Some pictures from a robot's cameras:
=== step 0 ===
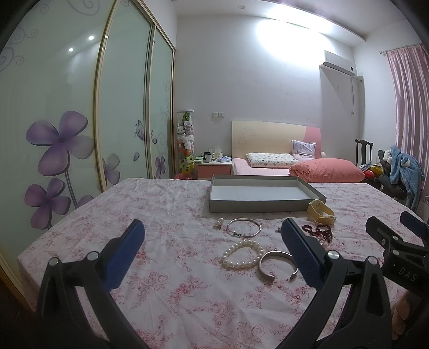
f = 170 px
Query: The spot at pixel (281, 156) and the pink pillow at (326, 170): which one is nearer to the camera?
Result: Going with the pink pillow at (326, 170).
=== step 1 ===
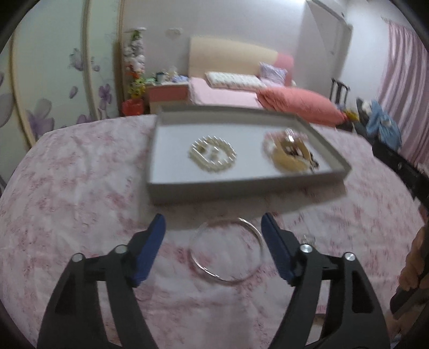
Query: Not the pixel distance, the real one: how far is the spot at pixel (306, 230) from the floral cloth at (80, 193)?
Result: Best guess: 0.288 m.
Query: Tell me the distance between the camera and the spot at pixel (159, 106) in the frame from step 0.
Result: Depth: 1.839 m.
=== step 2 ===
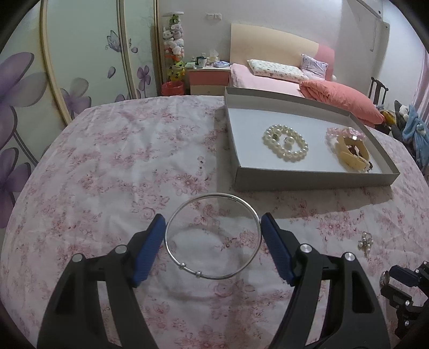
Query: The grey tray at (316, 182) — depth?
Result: That's 0.156 m.
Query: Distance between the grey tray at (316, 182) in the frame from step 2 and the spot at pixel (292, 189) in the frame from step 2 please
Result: That's roughly 0.030 m.
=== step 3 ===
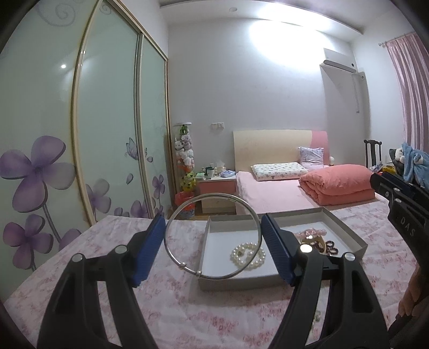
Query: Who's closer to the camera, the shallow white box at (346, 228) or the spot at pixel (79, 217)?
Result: The shallow white box at (346, 228) is nearer the lens.
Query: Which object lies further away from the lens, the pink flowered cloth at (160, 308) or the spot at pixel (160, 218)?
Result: The pink flowered cloth at (160, 308) is further away.
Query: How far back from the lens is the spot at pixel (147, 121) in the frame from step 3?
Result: It's roughly 1.572 m from the lens.
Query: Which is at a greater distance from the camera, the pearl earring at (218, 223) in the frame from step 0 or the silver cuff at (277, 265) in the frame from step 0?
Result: The pearl earring.
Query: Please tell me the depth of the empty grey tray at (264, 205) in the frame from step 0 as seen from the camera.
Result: 0.385 m, roughly.
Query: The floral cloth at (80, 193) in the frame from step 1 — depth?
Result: About 0.164 m from the camera.
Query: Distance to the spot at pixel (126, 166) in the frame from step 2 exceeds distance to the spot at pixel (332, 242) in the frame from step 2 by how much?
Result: That's about 0.060 m.
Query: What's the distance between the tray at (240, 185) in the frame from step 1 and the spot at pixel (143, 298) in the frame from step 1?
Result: About 0.146 m apart.
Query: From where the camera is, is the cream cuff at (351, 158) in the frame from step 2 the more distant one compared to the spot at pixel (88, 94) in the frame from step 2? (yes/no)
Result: no
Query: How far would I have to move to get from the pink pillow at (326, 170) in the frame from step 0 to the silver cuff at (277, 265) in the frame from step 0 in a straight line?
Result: About 1.336 m apart.
